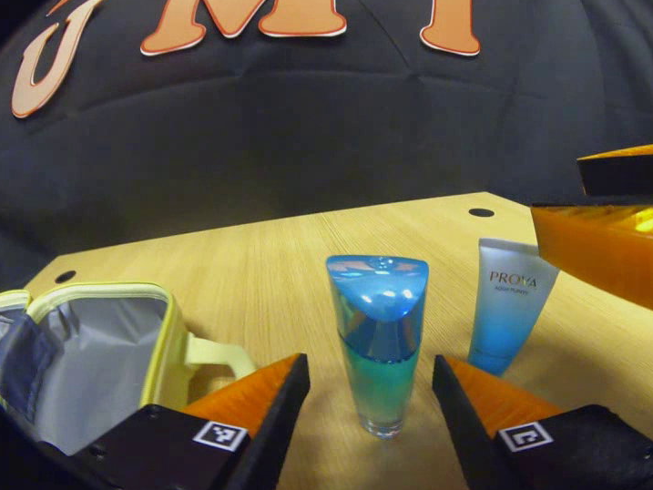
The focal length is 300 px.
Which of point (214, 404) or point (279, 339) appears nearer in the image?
point (214, 404)

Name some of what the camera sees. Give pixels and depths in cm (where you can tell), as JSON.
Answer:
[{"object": "yellow-rimmed suitcase", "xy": [81, 350]}, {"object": "wooden table", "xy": [246, 259], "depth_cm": 45.4}, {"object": "blue bottle", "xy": [377, 339], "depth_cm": 10.2}, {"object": "blue-and-white tube", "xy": [510, 303], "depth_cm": 14.8}]

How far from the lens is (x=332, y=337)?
0.27 meters

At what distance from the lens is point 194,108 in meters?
0.43

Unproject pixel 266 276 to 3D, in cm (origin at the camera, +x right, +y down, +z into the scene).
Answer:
(-8.5, 5.0, 40.0)

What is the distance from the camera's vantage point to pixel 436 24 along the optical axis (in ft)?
1.33

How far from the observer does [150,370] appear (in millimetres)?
143

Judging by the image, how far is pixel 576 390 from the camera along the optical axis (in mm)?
149

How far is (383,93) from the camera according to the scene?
1.602ft

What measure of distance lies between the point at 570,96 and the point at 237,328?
108.8 cm

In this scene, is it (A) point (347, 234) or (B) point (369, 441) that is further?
(A) point (347, 234)

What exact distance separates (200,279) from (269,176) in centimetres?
26.4

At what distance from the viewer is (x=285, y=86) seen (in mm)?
453

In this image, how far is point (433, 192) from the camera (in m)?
0.65

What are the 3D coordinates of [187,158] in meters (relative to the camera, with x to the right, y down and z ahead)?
(-0.269, -0.180, 0.485)

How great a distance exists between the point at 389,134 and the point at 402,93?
0.337 feet

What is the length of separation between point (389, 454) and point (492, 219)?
0.53 metres

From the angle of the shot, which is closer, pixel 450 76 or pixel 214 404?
pixel 214 404
